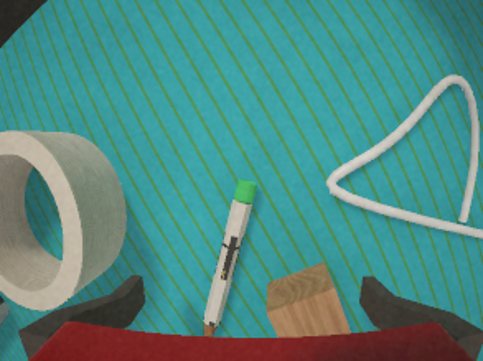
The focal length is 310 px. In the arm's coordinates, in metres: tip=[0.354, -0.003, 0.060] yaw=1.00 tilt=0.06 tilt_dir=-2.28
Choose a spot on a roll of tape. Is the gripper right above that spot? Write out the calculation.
Roll of tape: at (9, 226)
Where the gripper would land: (255, 269)
Offset right in the picture ≈ -0.163 m
Offset up in the picture ≈ 0.022 m
Picture right, in the arm's axes = (cos(yaw), sin(yaw)) = (cos(1.00), sin(1.00)) = (0.540, 0.841)
Picture up, in the arm's axes = (-sin(yaw), cos(yaw)) = (-0.841, 0.540)
Move = offset right × picture right + offset up × picture up = -0.163 × (0.540, 0.841) + 0.022 × (-0.841, 0.540) = (-0.107, -0.125) m
New position = tip + move = (0.354, -0.003) + (-0.107, -0.125) = (0.247, -0.128) m
Distance to move = √((-0.107)² + (-0.125)²) = 0.165 m
Lined up (within 0.02 m)? 0.165 ≥ 0.02, so no
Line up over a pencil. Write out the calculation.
Pencil: at (228, 254)
Where the gripper would land: (255, 269)
Offset right in the picture ≈ -0.014 m
Offset up in the picture ≈ 0.012 m
Picture right, in the arm's axes = (cos(yaw), sin(yaw)) = (cos(1.00), sin(1.00)) = (0.540, 0.841)
Picture up, in the arm's axes = (-sin(yaw), cos(yaw)) = (-0.841, 0.540)
Move = offset right × picture right + offset up × picture up = -0.014 × (0.540, 0.841) + 0.012 × (-0.841, 0.540) = (-0.018, -0.005) m
New position = tip + move = (0.354, -0.003) + (-0.018, -0.005) = (0.336, -0.008) m
Distance to move = √((-0.018)² + (-0.005)²) = 0.019 m
Lined up before moving (within 0.02 m)? 0.019 < 0.02, so yes
